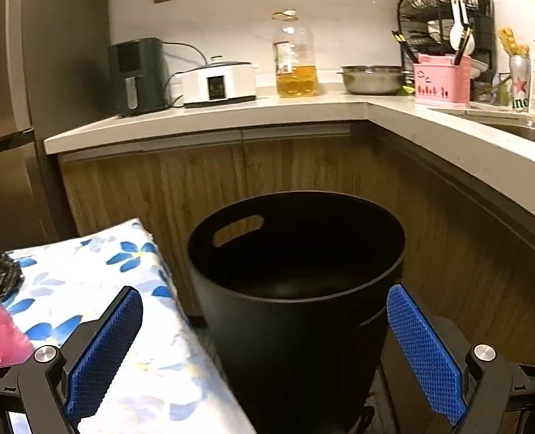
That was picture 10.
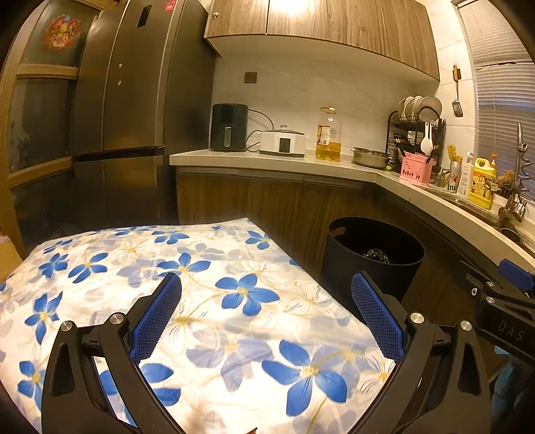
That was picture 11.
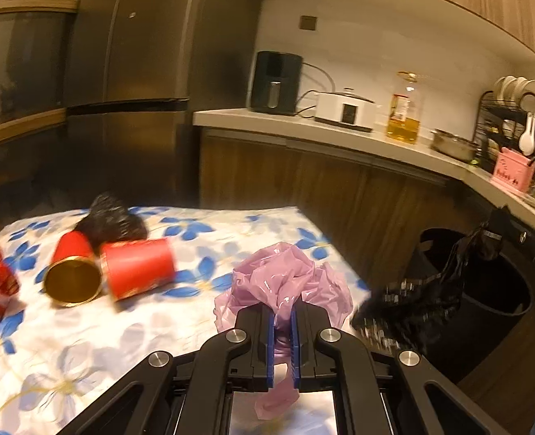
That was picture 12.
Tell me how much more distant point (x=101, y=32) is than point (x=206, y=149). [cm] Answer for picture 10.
24.8 cm
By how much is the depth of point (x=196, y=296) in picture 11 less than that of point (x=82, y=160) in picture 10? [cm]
57.0 cm
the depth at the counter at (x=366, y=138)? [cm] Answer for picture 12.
74.0 cm
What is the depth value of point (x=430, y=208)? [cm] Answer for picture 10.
51.4 cm
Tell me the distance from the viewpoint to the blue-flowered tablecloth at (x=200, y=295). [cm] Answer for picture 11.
29.6 cm
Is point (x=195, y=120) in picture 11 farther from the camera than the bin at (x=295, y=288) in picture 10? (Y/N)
Y
